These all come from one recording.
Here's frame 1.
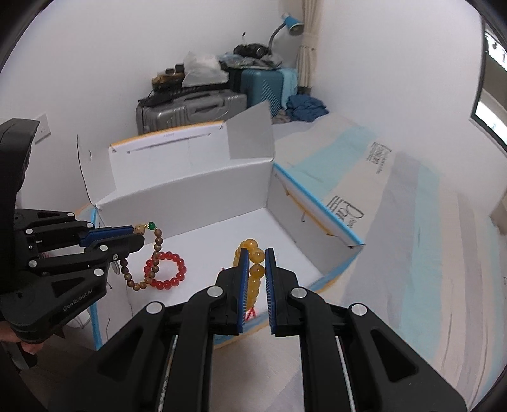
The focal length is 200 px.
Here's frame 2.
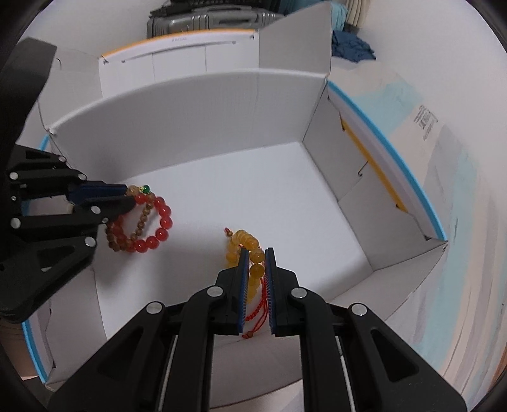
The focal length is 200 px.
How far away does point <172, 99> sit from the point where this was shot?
around 15.8 centimetres
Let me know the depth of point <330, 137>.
around 22.8 centimetres
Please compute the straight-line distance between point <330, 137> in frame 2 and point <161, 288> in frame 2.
around 26.4 centimetres
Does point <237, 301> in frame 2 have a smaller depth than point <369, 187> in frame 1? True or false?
true
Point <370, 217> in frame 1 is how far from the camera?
around 47.7 centimetres
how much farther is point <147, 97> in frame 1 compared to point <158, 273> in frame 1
around 26.4 centimetres
